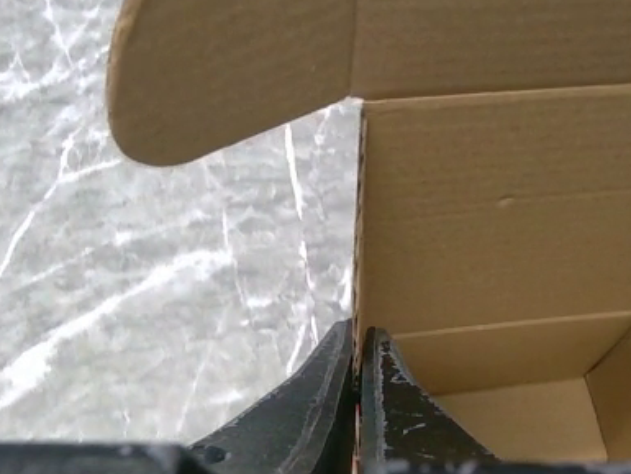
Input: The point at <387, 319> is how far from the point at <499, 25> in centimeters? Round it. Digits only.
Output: 10
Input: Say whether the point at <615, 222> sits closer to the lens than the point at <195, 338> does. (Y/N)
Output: Y
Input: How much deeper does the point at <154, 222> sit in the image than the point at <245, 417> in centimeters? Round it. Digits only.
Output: 22
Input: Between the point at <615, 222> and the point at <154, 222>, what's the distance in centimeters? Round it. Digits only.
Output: 21
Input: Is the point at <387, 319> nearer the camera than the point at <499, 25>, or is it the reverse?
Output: point at <499, 25>
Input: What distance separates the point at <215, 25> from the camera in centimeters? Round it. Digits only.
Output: 9
